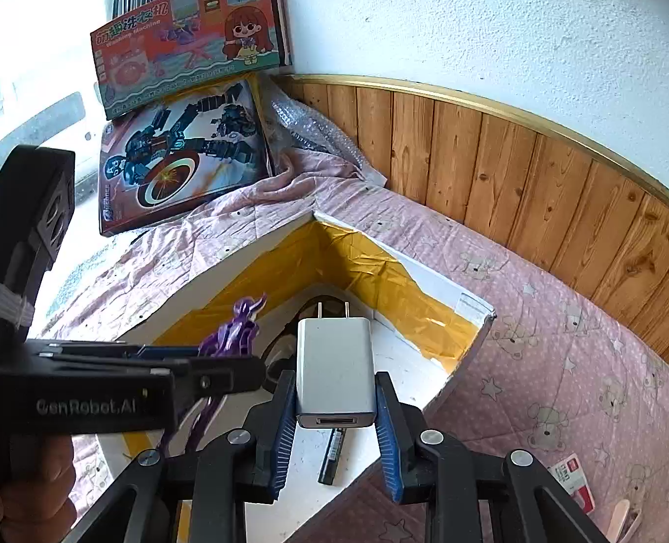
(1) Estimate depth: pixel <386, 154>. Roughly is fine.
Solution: That's 58 centimeters.
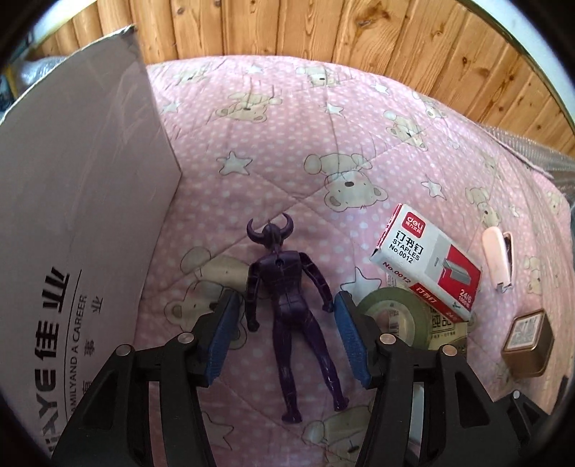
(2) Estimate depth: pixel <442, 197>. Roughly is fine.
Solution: That's 17 centimeters.
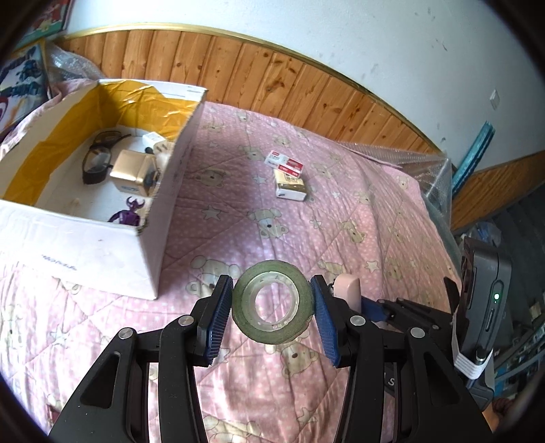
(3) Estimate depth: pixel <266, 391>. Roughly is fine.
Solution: That's 16 centimeters.
